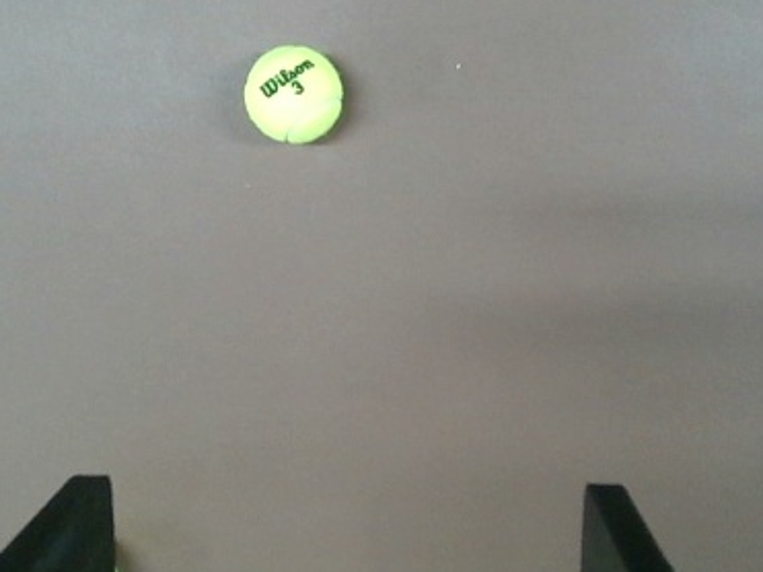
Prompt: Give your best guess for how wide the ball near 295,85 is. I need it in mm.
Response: about 66 mm

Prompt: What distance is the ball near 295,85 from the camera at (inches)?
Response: about 21.3 in

